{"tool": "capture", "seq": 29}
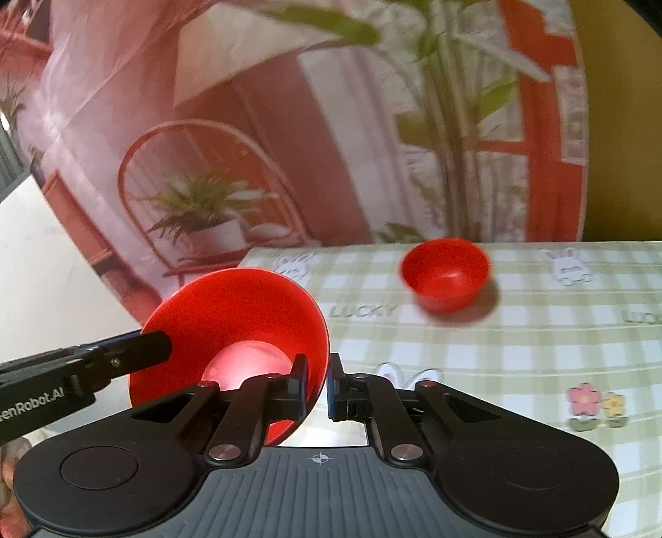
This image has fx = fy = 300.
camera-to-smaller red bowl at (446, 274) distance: 414 mm
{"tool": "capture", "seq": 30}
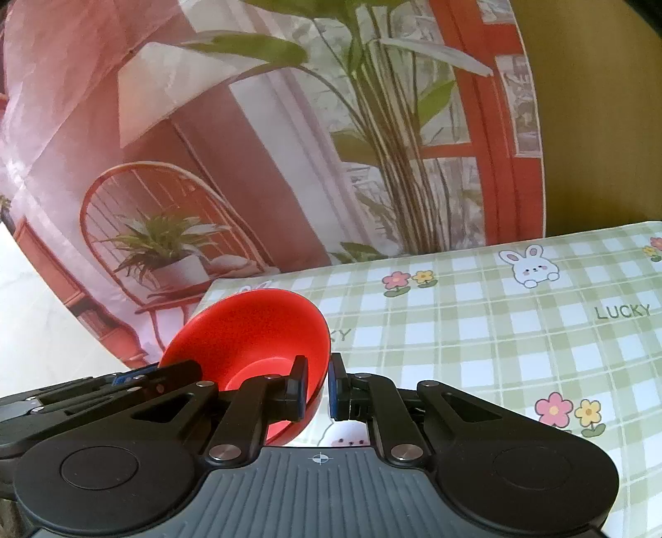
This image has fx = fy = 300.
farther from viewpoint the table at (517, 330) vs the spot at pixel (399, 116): the spot at pixel (399, 116)
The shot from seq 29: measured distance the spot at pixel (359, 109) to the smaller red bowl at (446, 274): 271 mm
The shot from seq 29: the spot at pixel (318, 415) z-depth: 332 mm
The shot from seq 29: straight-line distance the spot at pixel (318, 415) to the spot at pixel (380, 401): 276 mm
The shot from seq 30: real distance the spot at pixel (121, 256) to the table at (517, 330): 786 mm
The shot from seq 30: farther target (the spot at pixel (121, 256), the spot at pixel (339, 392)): the spot at pixel (121, 256)
